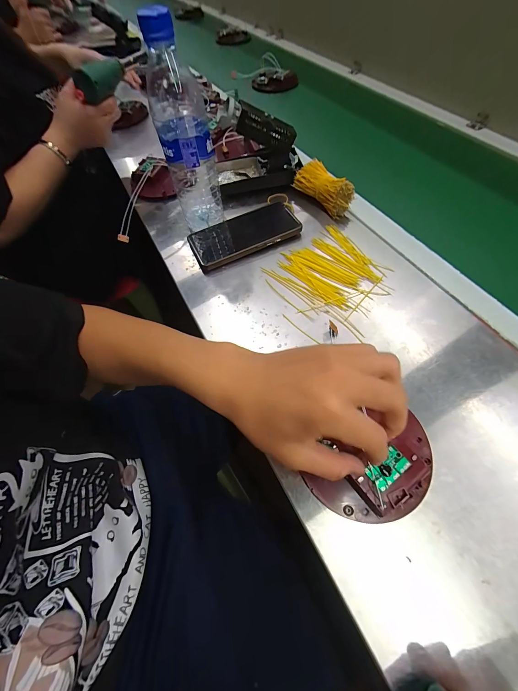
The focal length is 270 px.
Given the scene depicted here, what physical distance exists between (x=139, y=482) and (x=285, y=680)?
0.978 ft

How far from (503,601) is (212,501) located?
1.284ft

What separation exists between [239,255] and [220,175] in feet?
0.657

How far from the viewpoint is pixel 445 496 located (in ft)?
0.778

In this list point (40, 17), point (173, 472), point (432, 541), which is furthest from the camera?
point (40, 17)

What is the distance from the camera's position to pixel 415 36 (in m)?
1.082

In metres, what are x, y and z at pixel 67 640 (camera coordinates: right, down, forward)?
(-0.152, 0.233, 0.216)

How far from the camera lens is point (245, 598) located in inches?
15.88

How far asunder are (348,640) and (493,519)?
0.272 meters

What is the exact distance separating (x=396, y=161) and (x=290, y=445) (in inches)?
25.21

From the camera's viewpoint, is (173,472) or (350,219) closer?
(350,219)

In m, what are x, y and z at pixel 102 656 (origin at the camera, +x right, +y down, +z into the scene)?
(-0.146, 0.291, 0.255)

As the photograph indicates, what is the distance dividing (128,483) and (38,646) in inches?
5.47

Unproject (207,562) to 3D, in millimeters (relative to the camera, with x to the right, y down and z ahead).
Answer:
(-82, 344, 432)

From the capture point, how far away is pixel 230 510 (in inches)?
18.72

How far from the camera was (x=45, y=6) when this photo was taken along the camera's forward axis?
4.197 feet

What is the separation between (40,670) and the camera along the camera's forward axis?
0.201 m

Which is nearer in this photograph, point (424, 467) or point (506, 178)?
point (424, 467)

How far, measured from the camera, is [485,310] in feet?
1.078

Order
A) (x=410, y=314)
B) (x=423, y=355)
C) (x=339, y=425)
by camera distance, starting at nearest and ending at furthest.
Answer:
(x=339, y=425)
(x=423, y=355)
(x=410, y=314)

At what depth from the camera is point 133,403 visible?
0.466 metres

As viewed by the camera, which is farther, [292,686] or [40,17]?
[40,17]

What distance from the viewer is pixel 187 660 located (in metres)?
0.348
